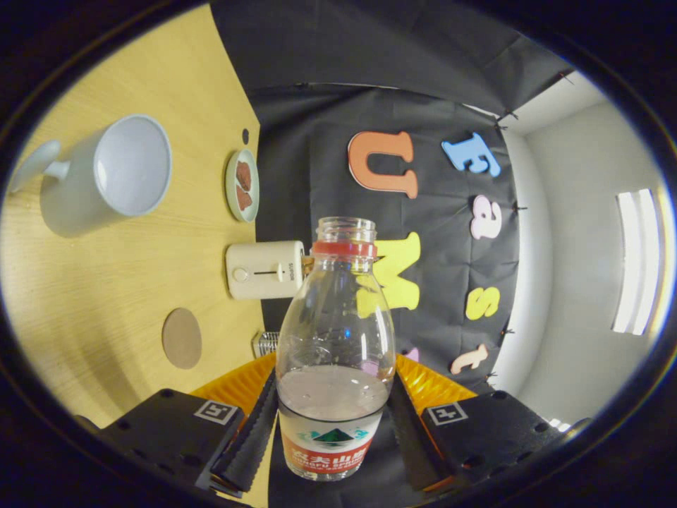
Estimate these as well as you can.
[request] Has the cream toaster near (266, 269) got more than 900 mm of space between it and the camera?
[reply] nope
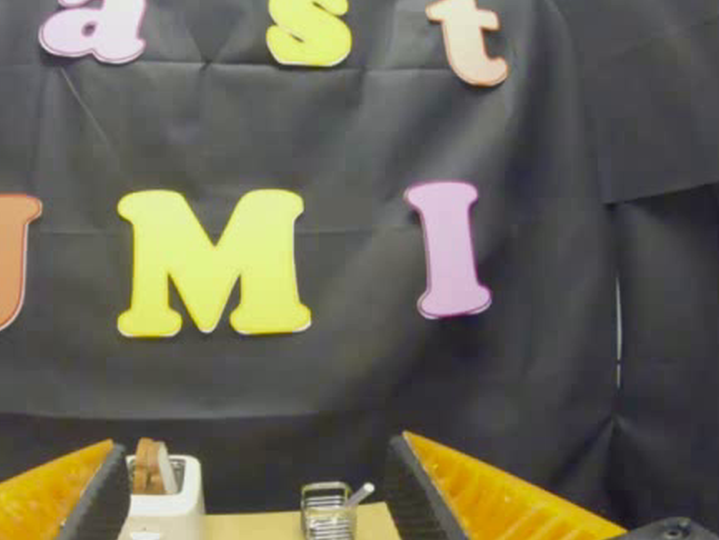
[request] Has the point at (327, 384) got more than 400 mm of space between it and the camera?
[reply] yep
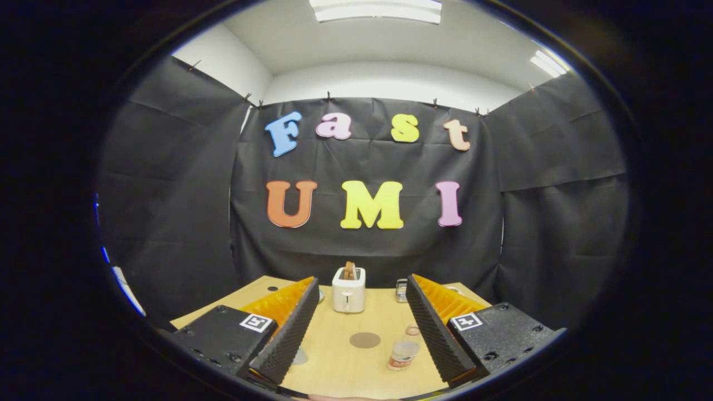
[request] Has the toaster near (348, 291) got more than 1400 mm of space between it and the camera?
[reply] nope
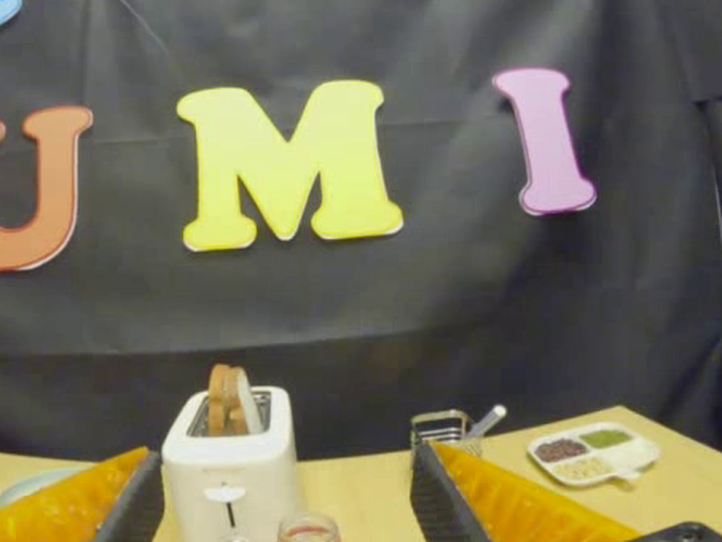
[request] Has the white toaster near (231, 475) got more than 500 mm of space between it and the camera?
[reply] nope
